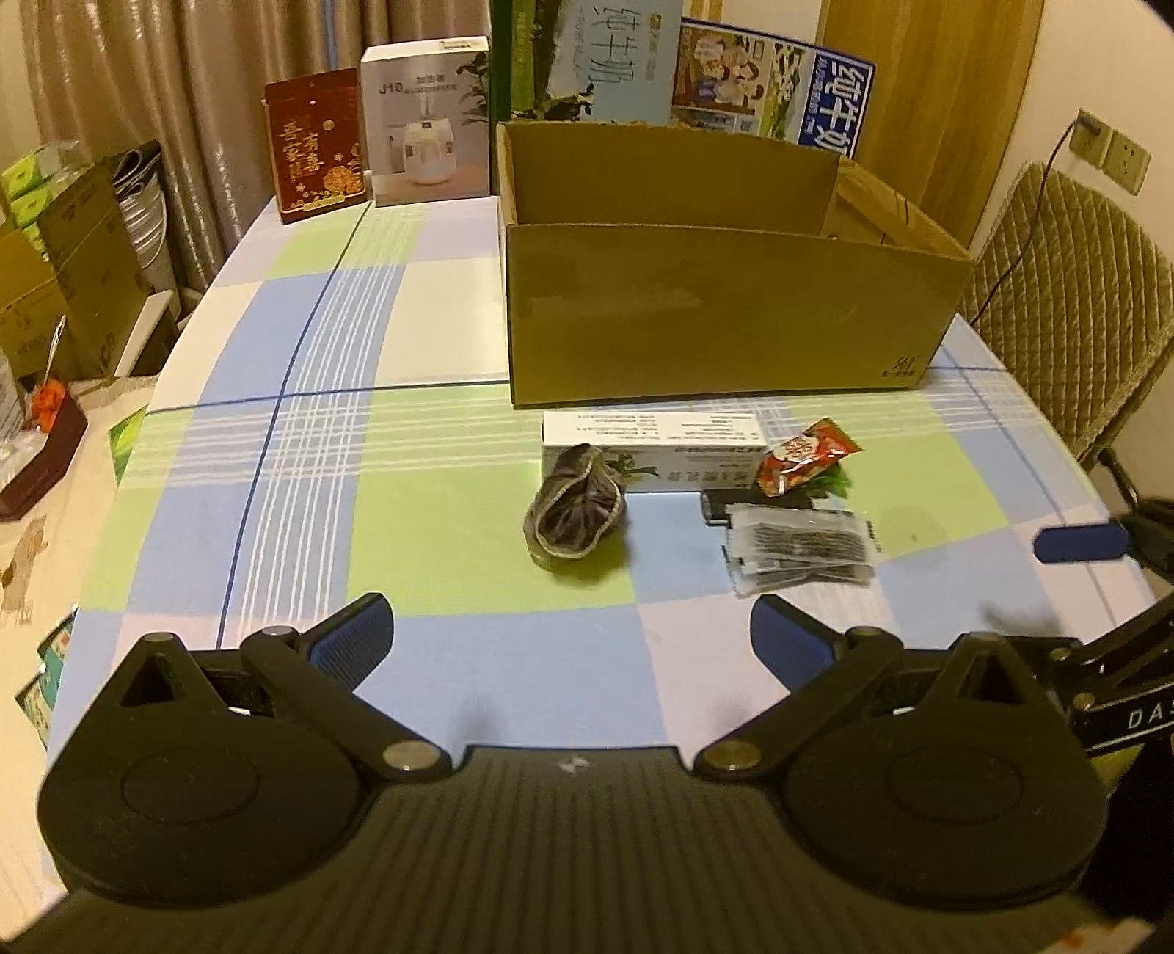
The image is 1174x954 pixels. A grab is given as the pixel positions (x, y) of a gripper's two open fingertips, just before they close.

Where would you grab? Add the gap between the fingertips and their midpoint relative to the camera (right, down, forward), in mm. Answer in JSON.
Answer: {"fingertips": [[778, 605], [815, 504]], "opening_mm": 77, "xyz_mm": [126, 48, 287]}

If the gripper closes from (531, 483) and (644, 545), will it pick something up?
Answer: Yes

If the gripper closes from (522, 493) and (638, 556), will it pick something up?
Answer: Yes

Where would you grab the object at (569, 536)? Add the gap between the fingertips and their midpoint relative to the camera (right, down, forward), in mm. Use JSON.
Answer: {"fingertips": [[531, 489], [632, 553]], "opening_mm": 62, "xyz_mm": [3, 27, 272]}

